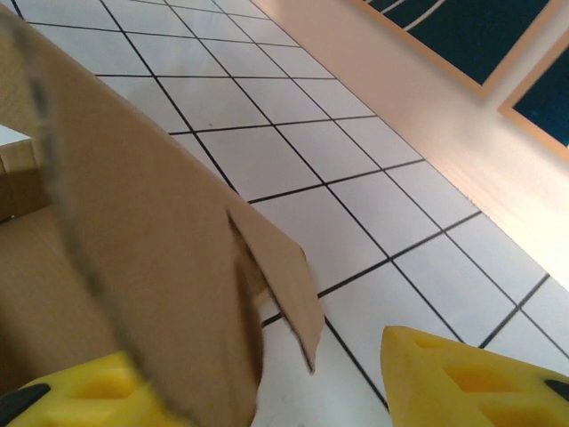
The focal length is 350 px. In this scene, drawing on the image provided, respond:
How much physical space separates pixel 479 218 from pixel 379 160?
0.461ft

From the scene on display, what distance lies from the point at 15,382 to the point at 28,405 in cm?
14.5

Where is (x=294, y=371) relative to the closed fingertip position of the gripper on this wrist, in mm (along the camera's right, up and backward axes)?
(4, -62, -126)

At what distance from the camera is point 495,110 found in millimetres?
404

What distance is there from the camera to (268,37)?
0.585 metres

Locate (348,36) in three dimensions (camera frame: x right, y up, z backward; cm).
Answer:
(9.8, 27.7, -53.3)

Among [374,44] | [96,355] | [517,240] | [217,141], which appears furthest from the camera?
[374,44]

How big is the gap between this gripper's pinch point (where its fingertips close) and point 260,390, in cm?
13.0

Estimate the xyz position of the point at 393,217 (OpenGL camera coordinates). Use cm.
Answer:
(11.3, 0.0, -36.5)

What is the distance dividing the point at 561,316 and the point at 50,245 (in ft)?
1.492

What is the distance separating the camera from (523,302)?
347 mm

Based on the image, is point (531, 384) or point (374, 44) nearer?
point (531, 384)

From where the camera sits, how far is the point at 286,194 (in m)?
0.331

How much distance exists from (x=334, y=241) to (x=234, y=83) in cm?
25.2

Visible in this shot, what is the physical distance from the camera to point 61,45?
1.191 feet

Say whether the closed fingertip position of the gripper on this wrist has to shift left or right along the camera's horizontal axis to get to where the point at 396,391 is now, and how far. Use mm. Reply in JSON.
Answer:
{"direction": "right", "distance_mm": 24}

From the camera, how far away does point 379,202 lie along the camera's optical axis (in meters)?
0.375

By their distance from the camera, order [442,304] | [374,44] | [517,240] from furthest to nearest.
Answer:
[374,44] → [517,240] → [442,304]

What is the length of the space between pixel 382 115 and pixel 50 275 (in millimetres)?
460

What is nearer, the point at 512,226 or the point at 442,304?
the point at 442,304

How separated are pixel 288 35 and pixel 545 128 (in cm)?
43.9

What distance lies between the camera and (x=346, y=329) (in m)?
0.253

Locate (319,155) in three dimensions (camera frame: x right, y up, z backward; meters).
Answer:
(0.040, 0.070, -0.396)

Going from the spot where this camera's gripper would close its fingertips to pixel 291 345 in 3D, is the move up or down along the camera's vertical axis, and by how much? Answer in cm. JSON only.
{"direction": "down", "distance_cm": 4.9}

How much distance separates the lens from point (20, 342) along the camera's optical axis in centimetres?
17.7

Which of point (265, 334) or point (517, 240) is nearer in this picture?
point (265, 334)

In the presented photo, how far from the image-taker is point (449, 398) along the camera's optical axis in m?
0.058
